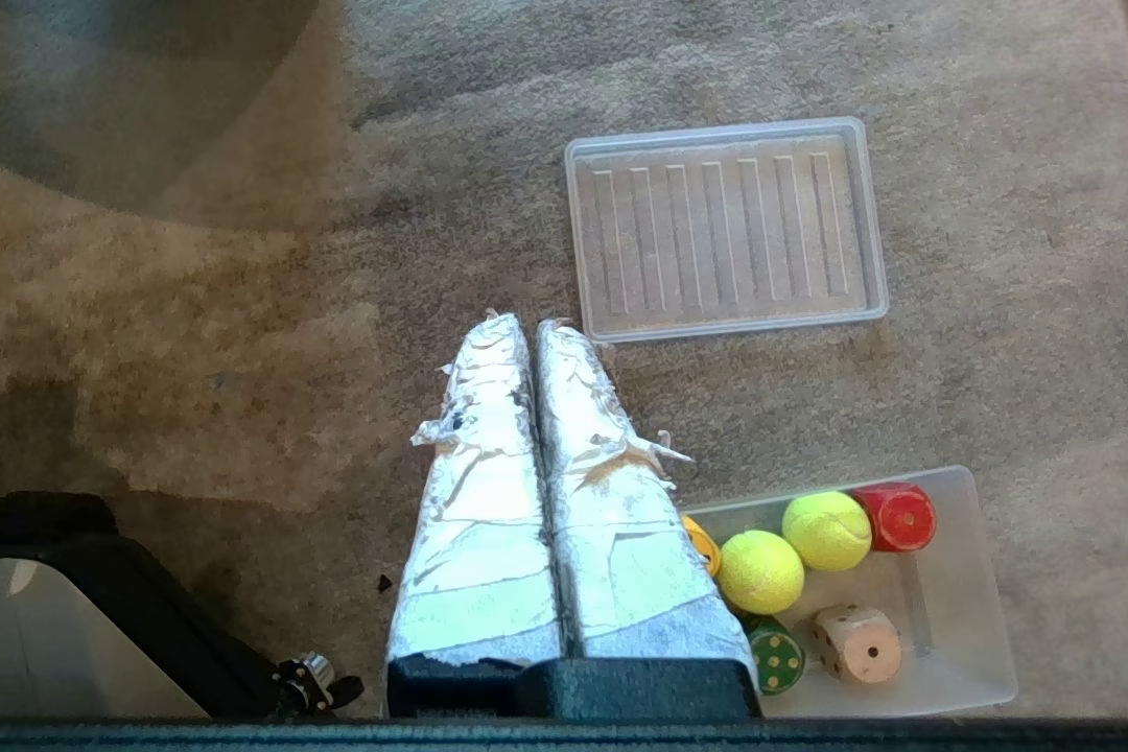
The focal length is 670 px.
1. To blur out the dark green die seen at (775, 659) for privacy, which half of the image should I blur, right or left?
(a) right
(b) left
a
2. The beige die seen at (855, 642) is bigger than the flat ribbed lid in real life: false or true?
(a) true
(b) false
b
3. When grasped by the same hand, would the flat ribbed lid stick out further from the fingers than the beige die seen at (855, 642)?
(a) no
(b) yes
b
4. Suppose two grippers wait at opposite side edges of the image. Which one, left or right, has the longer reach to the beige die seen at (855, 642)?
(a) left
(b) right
a
